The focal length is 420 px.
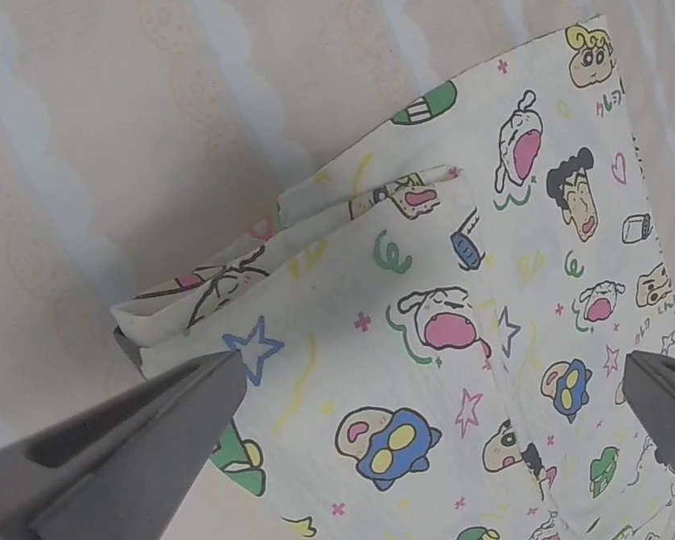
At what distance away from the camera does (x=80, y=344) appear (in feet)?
0.476

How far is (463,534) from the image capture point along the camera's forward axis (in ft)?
0.784

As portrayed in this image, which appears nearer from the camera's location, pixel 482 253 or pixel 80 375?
pixel 80 375

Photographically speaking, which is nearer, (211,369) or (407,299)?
(211,369)

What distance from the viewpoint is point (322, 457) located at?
0.184 m

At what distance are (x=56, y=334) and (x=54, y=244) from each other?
0.031 meters

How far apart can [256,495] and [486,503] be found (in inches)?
5.90

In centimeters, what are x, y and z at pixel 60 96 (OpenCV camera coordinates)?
(-9.6, -5.1, 12.5)

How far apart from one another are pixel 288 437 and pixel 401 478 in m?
0.070

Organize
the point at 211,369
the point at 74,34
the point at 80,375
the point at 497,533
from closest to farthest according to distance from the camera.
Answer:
1. the point at 211,369
2. the point at 74,34
3. the point at 80,375
4. the point at 497,533

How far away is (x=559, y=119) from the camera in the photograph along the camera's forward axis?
20.9 cm

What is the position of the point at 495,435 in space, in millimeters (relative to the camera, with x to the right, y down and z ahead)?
(87, 100, 235)

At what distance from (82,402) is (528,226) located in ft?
0.723

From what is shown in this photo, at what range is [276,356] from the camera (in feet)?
0.525

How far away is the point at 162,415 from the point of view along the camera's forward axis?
79 mm

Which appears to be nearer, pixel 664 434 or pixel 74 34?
pixel 664 434

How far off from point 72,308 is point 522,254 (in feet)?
0.681

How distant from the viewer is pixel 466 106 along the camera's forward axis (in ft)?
0.602

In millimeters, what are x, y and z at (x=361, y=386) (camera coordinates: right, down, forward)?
(9, 50, 184)

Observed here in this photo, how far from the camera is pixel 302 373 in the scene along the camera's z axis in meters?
0.169

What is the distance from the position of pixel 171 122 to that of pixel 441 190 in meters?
0.115

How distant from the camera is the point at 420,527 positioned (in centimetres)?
22.3

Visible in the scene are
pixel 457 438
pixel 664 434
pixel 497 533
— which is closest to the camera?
pixel 664 434
